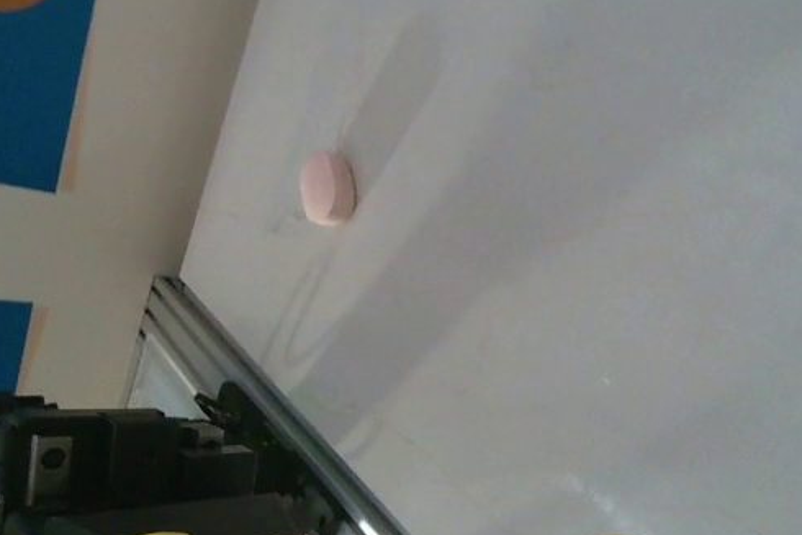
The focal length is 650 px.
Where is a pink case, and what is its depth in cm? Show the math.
Position in the image: (328, 188)
Edge pixels: (328, 149), (328, 226)
Apparent size = 226 - 149 = 77 px
Real size ~ 5.9 cm
Distance = focal length * real size / apparent size = 650 * 5.9 / 77 = 49.8 cm
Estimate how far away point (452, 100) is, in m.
0.433
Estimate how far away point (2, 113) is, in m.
0.587
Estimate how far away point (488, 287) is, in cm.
40.3
